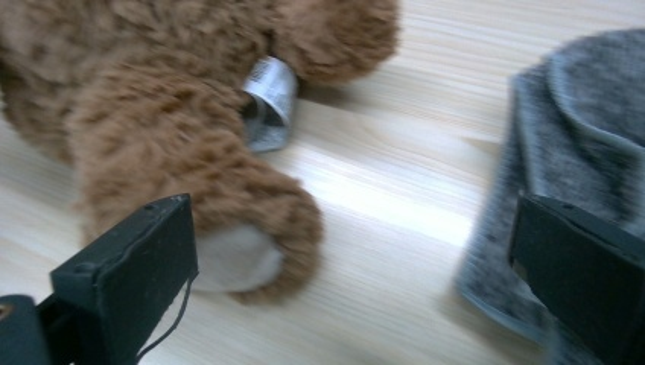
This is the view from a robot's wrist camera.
Give a pixel on the cloth, and its distance along the optical axis in centimeters.

578,128, 13.9 cm

Need depth of the white tag from the camera. Use centimeters. Digits only.

17.7

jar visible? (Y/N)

N.

